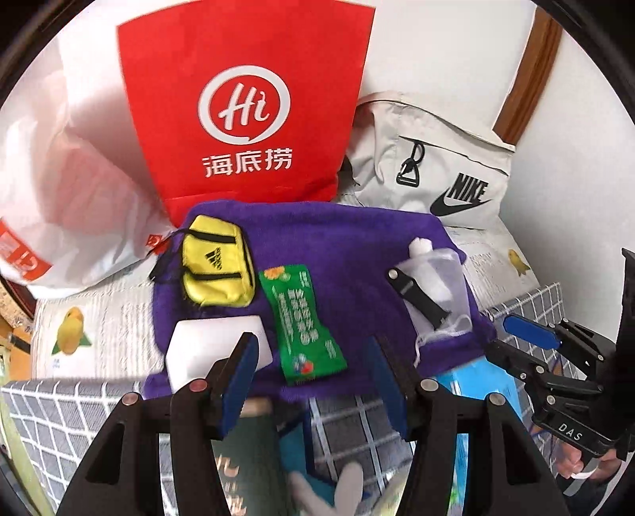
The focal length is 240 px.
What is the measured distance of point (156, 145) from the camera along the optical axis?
183mm

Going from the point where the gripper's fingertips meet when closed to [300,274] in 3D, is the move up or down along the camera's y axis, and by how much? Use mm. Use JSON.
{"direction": "up", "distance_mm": 36}

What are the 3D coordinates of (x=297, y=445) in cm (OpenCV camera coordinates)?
(-1.5, 15.3, 18.1)

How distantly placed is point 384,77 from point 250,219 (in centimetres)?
31.6

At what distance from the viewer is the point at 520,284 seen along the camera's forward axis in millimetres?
323

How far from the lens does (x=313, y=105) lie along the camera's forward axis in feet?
0.640

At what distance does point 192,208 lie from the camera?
261mm

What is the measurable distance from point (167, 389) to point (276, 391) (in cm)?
8.5

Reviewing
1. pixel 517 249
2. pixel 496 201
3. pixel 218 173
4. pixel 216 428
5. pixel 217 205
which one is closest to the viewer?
pixel 216 428

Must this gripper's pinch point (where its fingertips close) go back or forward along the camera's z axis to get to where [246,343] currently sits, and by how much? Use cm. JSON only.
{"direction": "back", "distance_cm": 2.6}

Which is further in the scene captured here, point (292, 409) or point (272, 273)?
point (272, 273)

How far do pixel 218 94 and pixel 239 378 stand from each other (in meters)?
0.221

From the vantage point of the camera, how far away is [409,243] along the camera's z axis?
310 millimetres

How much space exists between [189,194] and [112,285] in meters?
0.155

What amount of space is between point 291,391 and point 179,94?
0.892ft

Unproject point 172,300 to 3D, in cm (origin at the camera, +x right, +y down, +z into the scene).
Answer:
(-13.0, 2.2, 19.8)

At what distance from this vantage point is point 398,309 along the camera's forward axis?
263mm

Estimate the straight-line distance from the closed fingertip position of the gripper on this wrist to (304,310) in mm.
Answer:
112

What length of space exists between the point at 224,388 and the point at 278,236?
0.771ft

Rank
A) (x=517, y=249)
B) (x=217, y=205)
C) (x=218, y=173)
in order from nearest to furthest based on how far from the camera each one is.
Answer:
1. (x=218, y=173)
2. (x=217, y=205)
3. (x=517, y=249)

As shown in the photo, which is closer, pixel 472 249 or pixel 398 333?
pixel 398 333

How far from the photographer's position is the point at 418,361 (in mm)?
226

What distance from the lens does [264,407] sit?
0.482 ft

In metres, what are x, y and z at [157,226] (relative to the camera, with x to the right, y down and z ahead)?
(-0.207, -0.066, 0.273)

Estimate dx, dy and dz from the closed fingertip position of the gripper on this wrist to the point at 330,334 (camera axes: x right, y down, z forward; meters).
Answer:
(0.017, 0.024, 0.106)

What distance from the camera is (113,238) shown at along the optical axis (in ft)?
0.657
